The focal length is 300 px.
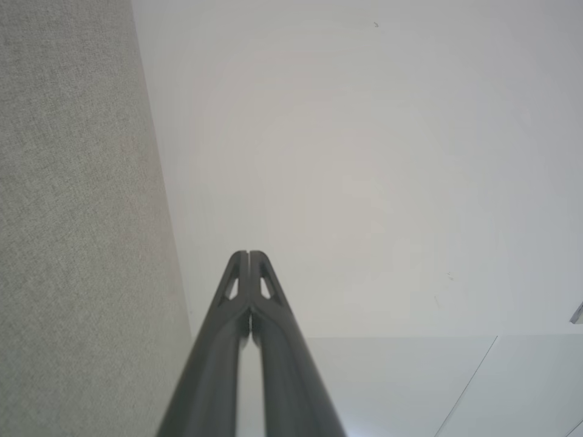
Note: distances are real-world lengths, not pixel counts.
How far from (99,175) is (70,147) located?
37 mm

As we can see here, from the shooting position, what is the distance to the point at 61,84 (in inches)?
7.01

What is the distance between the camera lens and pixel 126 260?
0.270 m

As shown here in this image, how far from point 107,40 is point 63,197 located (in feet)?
0.517

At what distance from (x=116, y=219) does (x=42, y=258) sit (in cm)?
8.9

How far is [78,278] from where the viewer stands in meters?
0.199

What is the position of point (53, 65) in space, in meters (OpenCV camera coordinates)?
(-0.154, -0.100, 0.170)

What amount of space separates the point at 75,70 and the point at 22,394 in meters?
0.215

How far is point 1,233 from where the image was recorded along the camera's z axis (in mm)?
137

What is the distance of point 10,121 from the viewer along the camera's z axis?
0.139 metres

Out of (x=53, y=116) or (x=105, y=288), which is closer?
(x=53, y=116)

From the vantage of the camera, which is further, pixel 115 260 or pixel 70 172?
pixel 115 260

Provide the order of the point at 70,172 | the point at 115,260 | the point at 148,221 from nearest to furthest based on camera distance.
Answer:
the point at 70,172 → the point at 115,260 → the point at 148,221

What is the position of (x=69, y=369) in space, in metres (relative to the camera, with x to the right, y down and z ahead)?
(-0.155, 0.107, 0.192)

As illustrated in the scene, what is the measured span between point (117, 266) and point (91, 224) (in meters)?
0.055

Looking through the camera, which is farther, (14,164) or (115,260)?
(115,260)

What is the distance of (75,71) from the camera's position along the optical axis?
0.632 ft

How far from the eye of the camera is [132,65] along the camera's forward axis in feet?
0.980

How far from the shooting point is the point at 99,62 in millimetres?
227

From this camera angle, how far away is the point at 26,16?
0.146 m

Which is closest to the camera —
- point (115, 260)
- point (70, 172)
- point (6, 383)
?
point (6, 383)

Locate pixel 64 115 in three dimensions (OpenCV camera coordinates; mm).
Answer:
(-154, -70, 182)

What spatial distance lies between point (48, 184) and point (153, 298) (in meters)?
0.208
